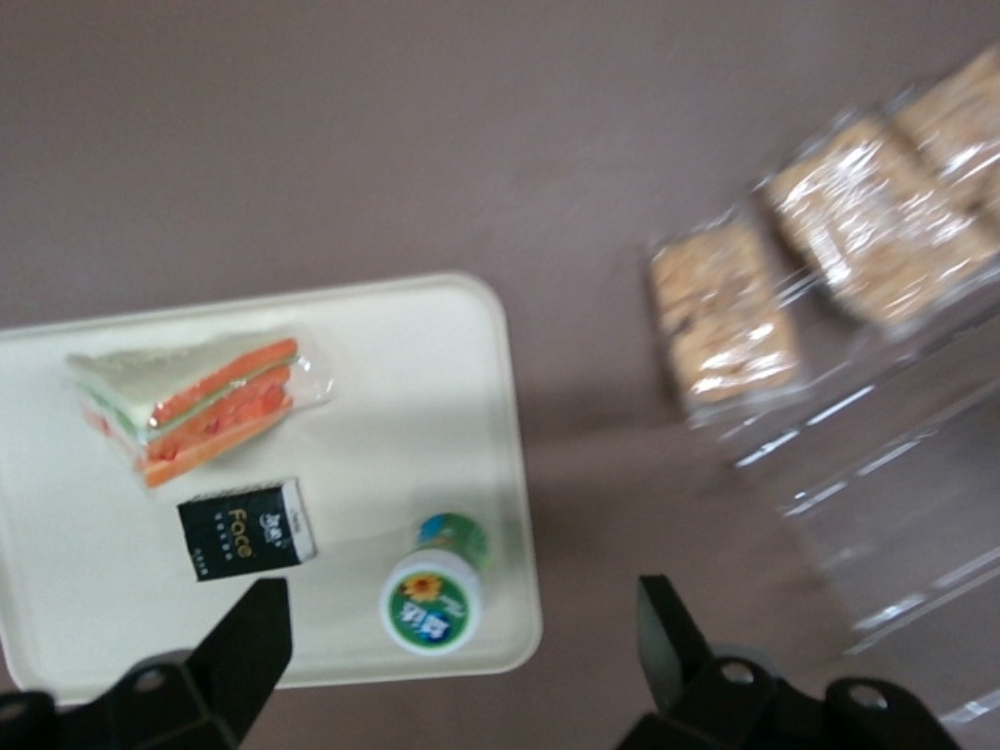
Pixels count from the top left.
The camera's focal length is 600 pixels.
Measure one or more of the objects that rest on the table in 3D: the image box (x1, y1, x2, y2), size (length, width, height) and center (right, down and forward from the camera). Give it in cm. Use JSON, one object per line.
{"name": "clear plastic packaging", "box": [67, 331, 333, 488], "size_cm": [13.2, 6.9, 10.7], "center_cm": [-18.3, 1.6, 35.2]}
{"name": "clear plastic packaging", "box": [650, 220, 802, 423], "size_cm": [10.3, 6.5, 6.0], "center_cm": [12.4, -3.4, 34.6]}

